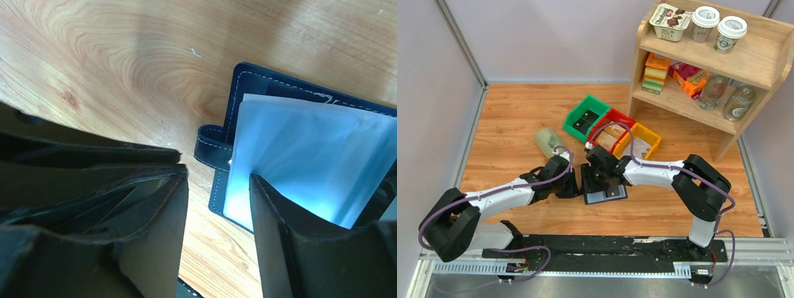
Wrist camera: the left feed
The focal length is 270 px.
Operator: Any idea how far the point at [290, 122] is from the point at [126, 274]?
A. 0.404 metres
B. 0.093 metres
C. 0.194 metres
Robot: B
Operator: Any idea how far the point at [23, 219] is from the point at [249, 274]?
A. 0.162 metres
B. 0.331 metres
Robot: A
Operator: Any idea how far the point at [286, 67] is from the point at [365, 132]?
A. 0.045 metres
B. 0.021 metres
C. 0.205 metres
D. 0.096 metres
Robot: A
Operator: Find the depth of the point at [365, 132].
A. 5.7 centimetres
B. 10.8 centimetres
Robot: B
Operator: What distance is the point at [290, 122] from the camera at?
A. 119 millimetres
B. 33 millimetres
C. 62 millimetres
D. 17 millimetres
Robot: A
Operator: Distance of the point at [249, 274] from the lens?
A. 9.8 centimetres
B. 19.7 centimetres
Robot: B
